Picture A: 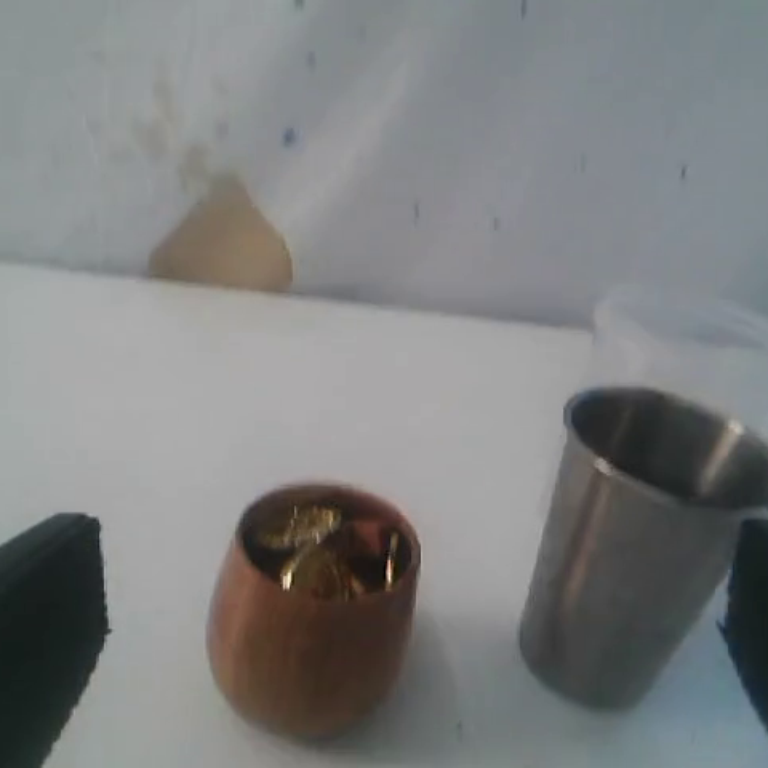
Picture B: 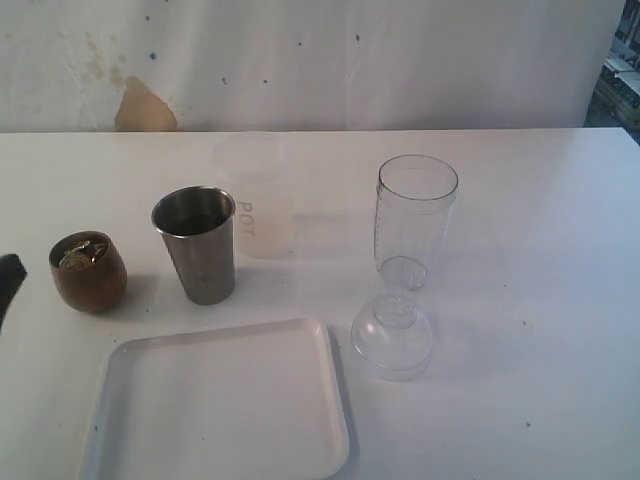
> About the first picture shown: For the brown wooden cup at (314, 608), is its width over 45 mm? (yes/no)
yes
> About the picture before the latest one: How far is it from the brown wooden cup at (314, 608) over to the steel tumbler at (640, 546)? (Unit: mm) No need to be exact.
Taking depth into account, the brown wooden cup at (314, 608) and the steel tumbler at (640, 546) are 117 mm apart.
